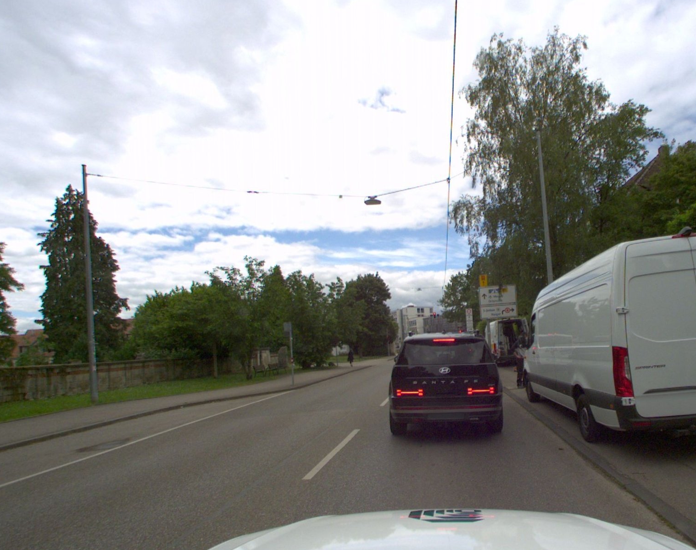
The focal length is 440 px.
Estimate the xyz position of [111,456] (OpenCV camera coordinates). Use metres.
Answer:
(-3.90, 3.07, 8.17)

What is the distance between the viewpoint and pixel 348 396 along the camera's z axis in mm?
13857

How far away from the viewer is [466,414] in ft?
20.5

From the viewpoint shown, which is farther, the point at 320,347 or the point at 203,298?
the point at 320,347

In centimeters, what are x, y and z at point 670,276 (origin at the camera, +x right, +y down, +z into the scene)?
(368, -2, 452)

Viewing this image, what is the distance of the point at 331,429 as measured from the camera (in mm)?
7970

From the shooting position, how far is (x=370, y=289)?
61.3m

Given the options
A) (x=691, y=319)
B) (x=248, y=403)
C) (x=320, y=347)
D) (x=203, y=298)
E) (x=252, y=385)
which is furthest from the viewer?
(x=320, y=347)

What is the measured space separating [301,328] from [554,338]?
28745mm

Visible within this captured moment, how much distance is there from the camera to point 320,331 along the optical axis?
38019 mm

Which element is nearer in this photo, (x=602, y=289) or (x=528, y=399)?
(x=602, y=289)

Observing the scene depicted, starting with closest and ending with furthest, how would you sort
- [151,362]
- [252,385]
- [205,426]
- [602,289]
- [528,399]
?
1. [602,289]
2. [528,399]
3. [205,426]
4. [252,385]
5. [151,362]

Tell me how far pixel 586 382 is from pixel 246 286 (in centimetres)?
2078

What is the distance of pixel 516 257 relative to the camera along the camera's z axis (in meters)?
21.0

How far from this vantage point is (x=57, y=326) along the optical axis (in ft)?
167

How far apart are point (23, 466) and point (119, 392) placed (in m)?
14.2

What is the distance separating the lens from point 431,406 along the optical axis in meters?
6.45

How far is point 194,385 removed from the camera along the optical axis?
78.2ft

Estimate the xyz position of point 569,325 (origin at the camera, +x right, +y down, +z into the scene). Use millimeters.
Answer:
(3464, 744, 6415)

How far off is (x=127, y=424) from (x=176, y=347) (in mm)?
19894

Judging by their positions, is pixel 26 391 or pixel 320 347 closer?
pixel 26 391

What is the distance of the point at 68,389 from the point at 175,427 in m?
12.0

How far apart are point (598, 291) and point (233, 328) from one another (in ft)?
74.0
